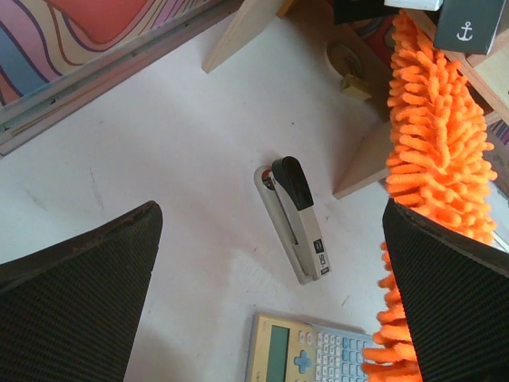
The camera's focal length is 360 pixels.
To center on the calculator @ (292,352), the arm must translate right.
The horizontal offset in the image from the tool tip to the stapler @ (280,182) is 0.8cm right.
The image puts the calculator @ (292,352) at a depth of 37.0cm.
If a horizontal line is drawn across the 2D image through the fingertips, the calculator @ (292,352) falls below it.
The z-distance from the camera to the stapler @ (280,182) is 41.6cm.
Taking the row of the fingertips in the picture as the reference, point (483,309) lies below it.
